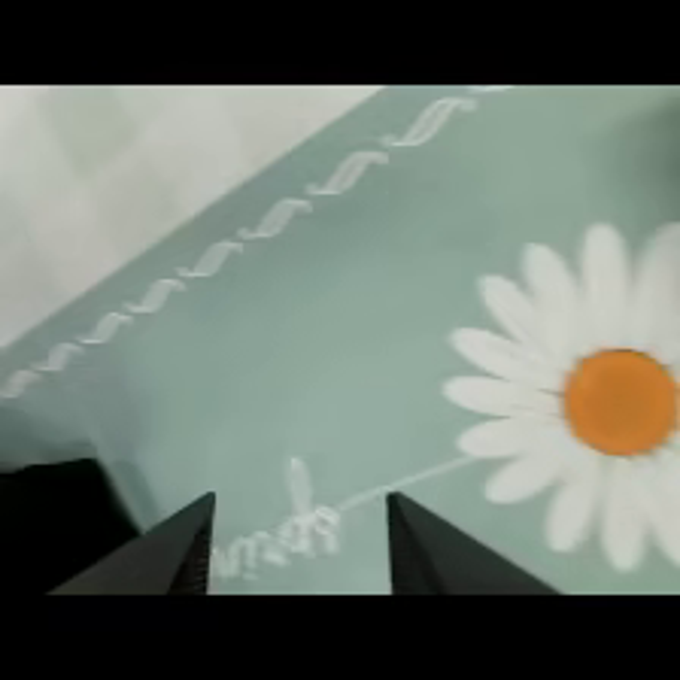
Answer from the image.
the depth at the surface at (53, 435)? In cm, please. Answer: 38.2 cm, roughly.
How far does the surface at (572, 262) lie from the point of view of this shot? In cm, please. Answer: That's 24.8 cm.
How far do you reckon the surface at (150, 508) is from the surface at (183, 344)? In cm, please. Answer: I get 9.4 cm.
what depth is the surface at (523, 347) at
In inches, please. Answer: 10.3 in.
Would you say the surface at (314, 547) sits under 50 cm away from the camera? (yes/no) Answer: Yes.
